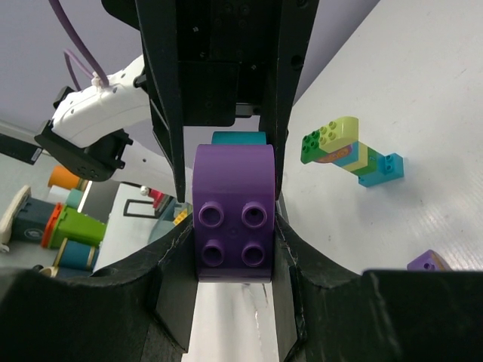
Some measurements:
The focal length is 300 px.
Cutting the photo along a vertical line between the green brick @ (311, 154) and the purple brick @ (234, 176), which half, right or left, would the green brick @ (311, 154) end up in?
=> right
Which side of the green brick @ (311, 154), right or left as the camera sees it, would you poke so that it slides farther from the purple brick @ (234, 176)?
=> left
